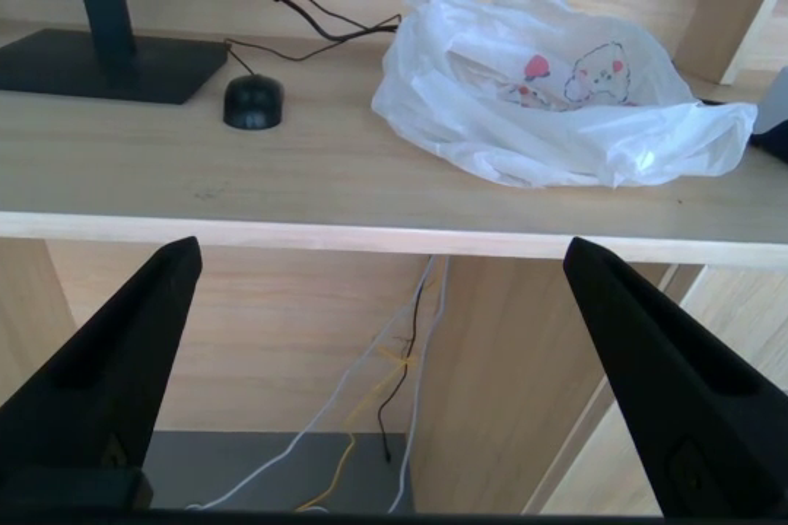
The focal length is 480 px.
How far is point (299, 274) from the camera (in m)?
0.958
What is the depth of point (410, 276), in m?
0.965
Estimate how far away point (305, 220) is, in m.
0.302
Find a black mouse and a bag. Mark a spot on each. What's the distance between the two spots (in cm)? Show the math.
Black mouse: pixel (256, 92), depth ≈ 42.5 cm
Bag: pixel (534, 89), depth ≈ 54.5 cm
Offset across the image ≈ 30.2 cm
Depth offset = 54.5 - 42.5 = 12.0 cm
Total distance = sqrt(offset across the image^2 + depth offset^2) = sqrt(30.2^2 + 12.0^2) = 32.5 cm
